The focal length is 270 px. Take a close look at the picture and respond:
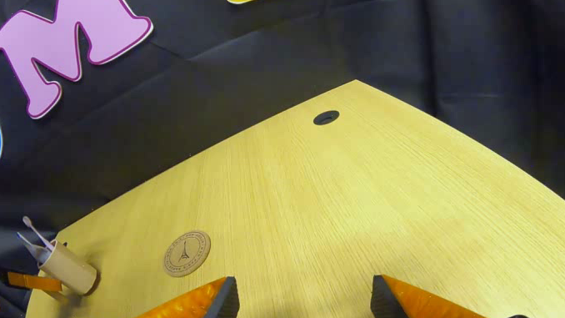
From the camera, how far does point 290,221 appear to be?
0.326m

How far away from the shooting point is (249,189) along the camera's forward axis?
422 mm

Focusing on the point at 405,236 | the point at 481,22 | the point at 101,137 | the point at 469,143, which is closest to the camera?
the point at 405,236

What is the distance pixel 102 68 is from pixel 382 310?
620mm

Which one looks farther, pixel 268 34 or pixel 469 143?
pixel 268 34

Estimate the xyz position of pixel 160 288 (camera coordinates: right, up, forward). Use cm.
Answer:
(-17.1, -20.1, 30.3)

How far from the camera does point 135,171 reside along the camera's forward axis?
2.013ft

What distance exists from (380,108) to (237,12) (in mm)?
355

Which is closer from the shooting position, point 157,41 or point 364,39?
point 157,41

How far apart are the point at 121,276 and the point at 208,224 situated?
0.197m

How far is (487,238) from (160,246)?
44.6cm

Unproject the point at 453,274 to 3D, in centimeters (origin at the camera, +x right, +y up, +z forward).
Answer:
(15.1, -11.5, 18.1)

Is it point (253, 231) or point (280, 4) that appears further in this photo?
point (280, 4)

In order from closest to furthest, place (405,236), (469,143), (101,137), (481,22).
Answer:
(405,236) < (469,143) < (481,22) < (101,137)

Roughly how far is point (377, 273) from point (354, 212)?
0.093 meters

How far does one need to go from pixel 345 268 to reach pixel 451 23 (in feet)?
1.972

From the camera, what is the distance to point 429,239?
223 millimetres

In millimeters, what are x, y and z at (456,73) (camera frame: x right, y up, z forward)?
(406, 234, 504)

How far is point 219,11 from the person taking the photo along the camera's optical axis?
1.474 feet

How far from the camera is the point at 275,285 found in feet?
0.829

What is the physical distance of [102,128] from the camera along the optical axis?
516mm

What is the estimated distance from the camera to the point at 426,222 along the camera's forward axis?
9.51 inches

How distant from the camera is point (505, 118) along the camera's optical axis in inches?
18.48
